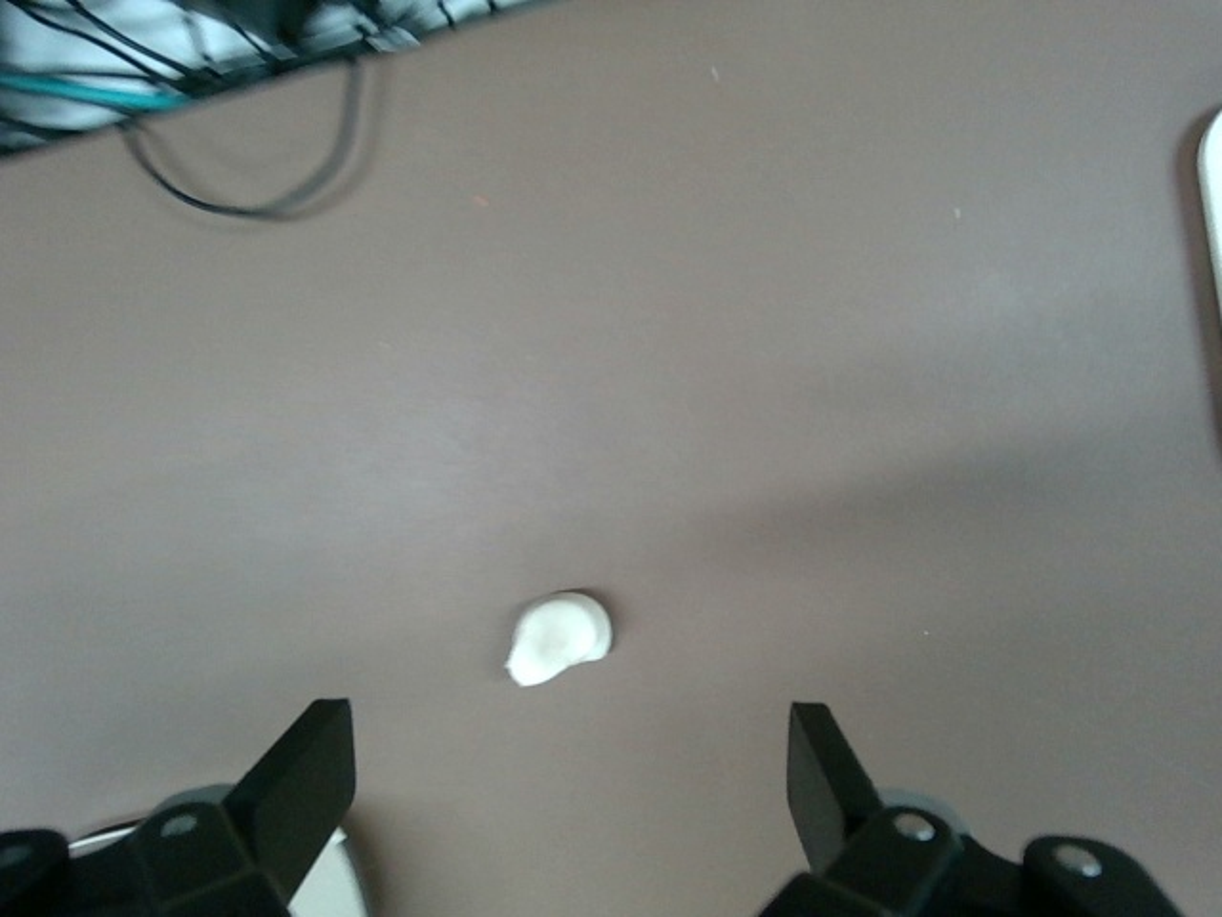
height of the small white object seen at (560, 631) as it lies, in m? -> It stands 0.036 metres high.
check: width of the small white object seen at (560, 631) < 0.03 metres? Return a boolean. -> false
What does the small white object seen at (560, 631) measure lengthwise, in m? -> Around 0.061 metres long.
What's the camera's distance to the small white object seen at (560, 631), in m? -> Estimated at 0.419 metres.
